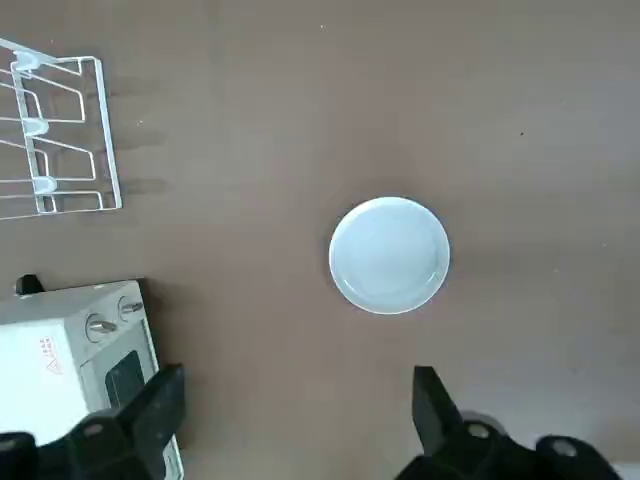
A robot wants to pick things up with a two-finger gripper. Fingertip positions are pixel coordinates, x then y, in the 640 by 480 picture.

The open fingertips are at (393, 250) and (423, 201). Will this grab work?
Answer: Yes

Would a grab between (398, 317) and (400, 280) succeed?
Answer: Yes

